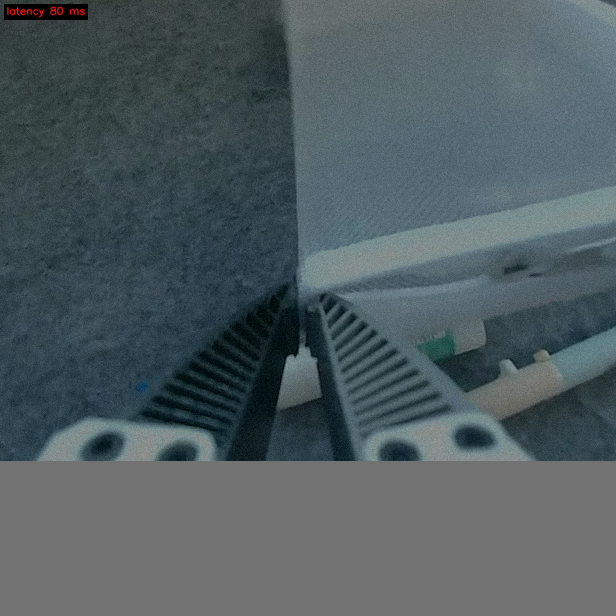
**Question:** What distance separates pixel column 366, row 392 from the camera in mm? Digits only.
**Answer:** 87

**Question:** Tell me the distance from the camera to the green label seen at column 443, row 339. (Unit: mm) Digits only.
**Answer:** 172

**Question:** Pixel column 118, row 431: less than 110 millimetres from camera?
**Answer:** Yes

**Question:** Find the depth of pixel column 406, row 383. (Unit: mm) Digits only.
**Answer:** 88

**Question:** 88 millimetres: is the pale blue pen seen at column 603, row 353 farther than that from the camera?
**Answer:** Yes

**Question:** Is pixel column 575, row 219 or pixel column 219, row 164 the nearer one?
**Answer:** pixel column 575, row 219

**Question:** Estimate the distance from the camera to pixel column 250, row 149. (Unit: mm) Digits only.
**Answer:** 228

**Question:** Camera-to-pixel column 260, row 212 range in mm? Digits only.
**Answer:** 212

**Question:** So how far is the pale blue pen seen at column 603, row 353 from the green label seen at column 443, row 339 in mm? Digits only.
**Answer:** 58

